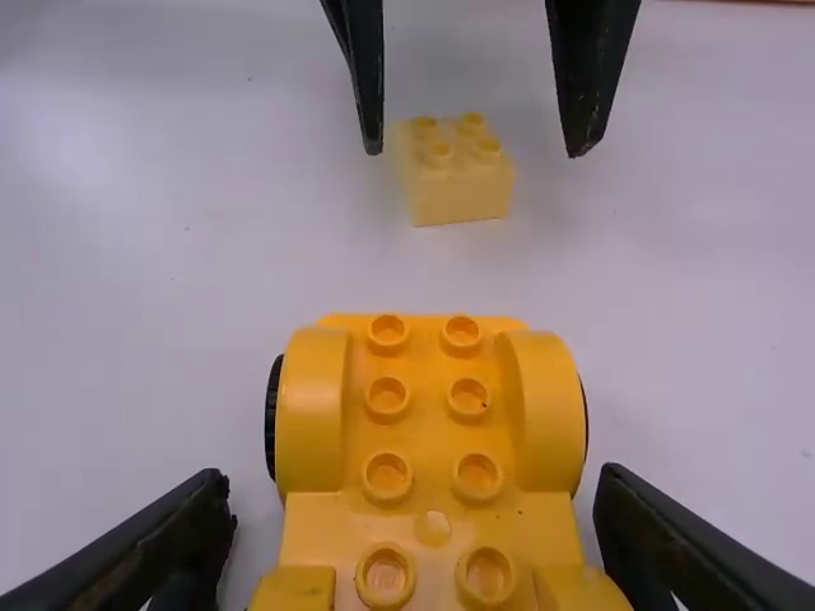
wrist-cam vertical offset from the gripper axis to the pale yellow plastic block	Up: 3.7 cm
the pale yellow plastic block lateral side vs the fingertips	Right
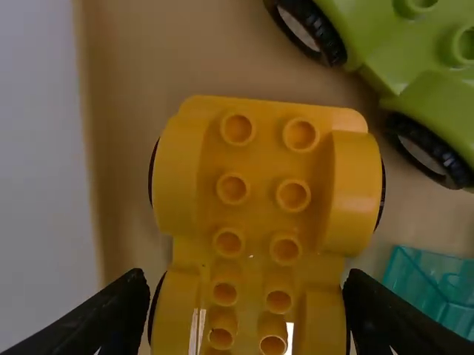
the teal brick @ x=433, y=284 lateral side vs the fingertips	Right
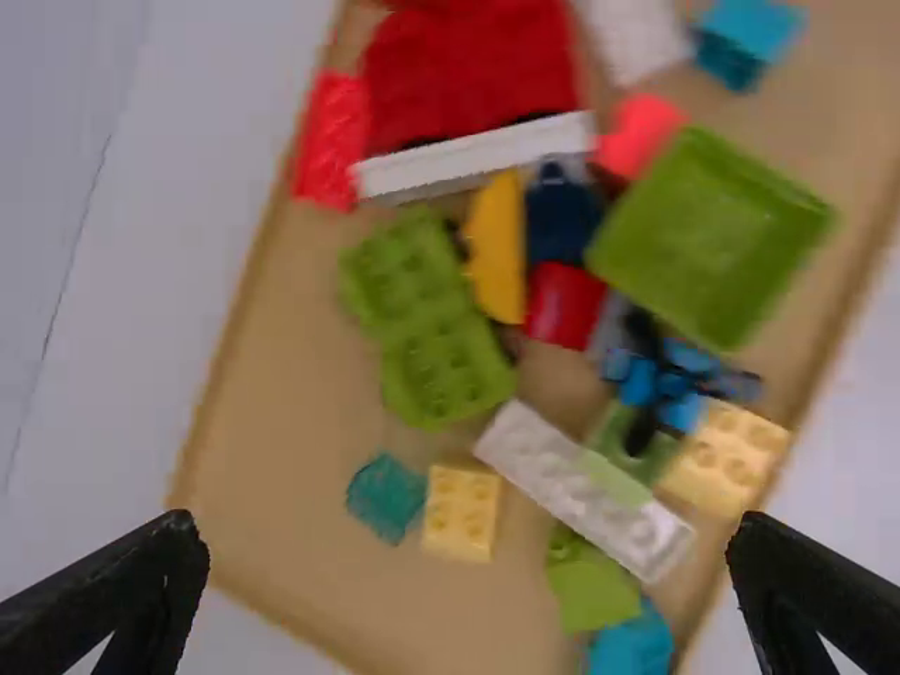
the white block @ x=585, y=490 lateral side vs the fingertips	Right
